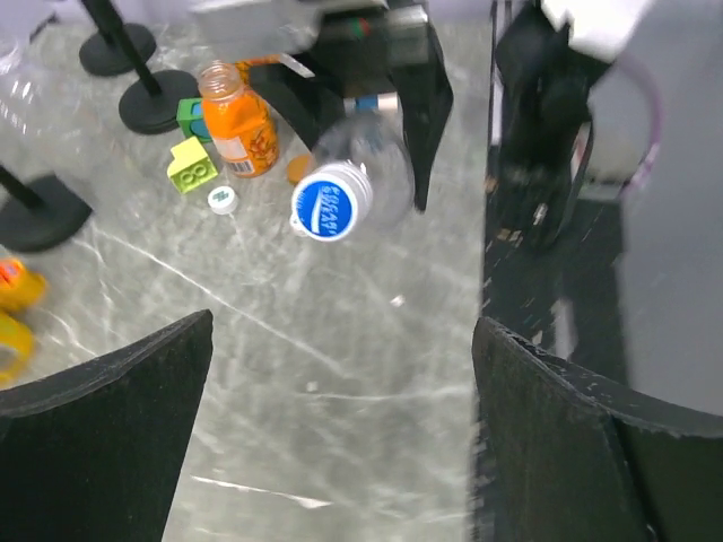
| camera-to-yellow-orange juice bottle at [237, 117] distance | 43.2 cm. |
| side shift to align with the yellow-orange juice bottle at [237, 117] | Left 11.8 cm. |
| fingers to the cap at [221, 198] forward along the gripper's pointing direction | 27.9 cm. |
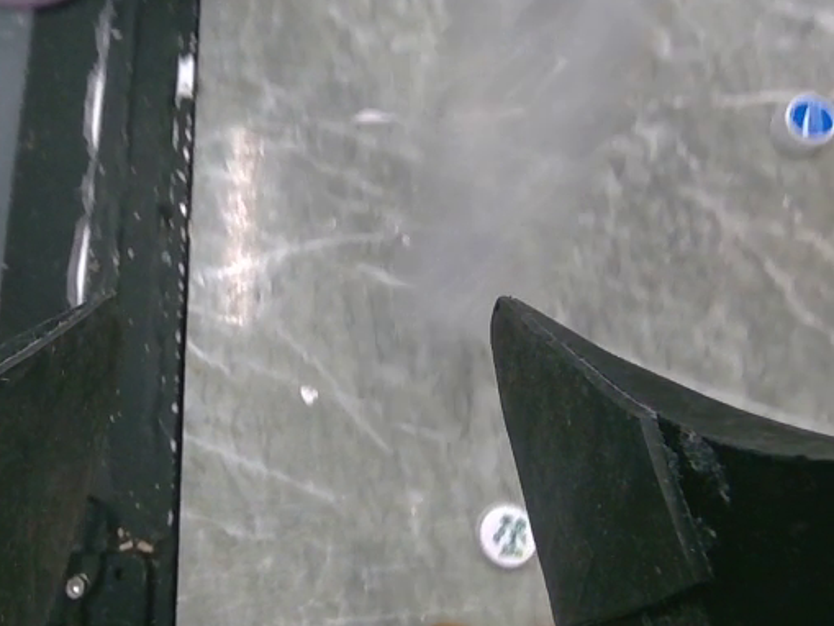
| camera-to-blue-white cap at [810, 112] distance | 39.2 cm. |
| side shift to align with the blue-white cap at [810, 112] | Right 30.0 cm. |
